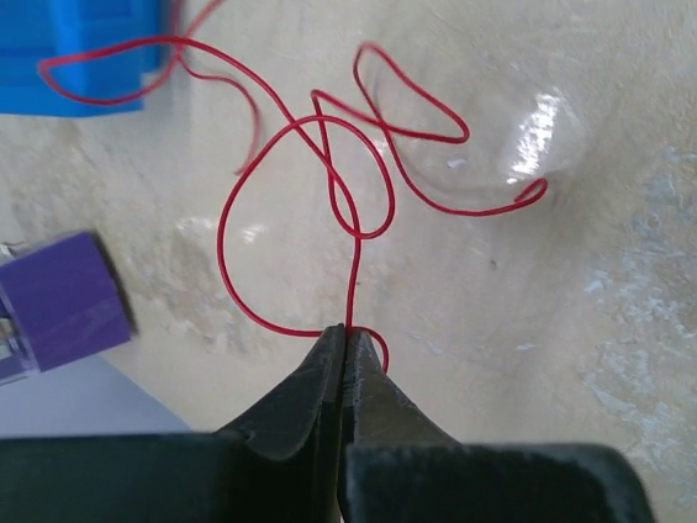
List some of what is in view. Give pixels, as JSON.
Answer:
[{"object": "red cable", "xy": [342, 194]}]

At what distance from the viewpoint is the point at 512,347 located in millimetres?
203

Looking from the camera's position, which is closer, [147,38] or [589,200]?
[589,200]

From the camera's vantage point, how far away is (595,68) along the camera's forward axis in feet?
0.488

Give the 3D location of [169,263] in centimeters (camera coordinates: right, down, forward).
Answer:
(-12.1, 0.1, 33.2)

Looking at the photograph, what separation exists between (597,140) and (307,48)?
4.92 inches

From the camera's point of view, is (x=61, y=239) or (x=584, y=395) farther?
(x=61, y=239)

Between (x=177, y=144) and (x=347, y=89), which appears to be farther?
(x=177, y=144)

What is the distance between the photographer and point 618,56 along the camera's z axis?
14.4 centimetres

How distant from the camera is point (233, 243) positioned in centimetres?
28.5

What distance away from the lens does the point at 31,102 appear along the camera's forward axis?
0.215 m

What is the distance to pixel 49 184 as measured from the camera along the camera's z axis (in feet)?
1.277

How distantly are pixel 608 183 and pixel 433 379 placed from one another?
0.123 m

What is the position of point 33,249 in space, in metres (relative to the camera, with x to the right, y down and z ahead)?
(-0.225, -0.008, 0.354)

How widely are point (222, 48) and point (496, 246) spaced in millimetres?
162

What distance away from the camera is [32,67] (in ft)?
0.771

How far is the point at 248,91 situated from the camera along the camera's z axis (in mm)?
236

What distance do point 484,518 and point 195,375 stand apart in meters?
0.367
